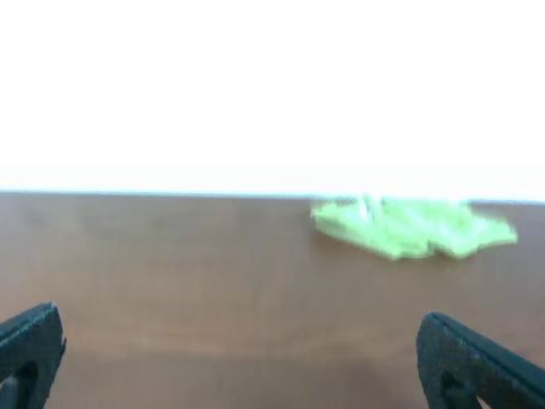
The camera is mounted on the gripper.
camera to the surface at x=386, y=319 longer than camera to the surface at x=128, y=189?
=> no
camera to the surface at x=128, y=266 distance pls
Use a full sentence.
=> The surface at x=128, y=266 appears at a camera distance of 449 mm.
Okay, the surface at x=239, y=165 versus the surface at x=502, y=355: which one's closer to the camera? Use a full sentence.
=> Out of the surface at x=239, y=165 and the surface at x=502, y=355, closest to the camera is the surface at x=502, y=355.
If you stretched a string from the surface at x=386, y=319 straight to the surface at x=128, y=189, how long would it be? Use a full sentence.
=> The actual distance between the surface at x=386, y=319 and the surface at x=128, y=189 is close to 492 mm.
